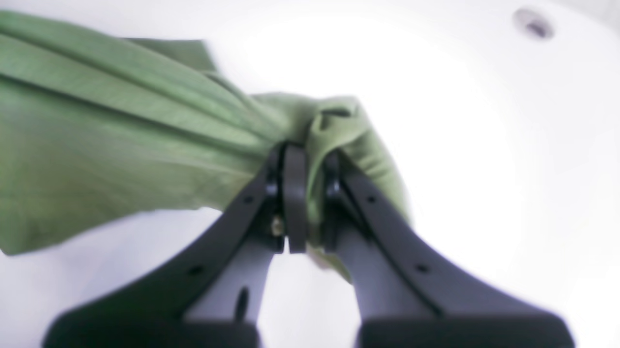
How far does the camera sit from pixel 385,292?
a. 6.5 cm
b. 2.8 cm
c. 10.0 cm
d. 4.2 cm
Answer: a
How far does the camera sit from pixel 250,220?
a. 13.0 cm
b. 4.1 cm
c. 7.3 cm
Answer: c
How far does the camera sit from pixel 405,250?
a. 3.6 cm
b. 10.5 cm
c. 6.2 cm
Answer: c
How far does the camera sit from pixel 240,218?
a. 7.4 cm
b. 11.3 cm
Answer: a
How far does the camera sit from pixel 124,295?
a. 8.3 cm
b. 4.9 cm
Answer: b
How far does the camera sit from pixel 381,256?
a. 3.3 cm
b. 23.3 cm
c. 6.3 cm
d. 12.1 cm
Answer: c
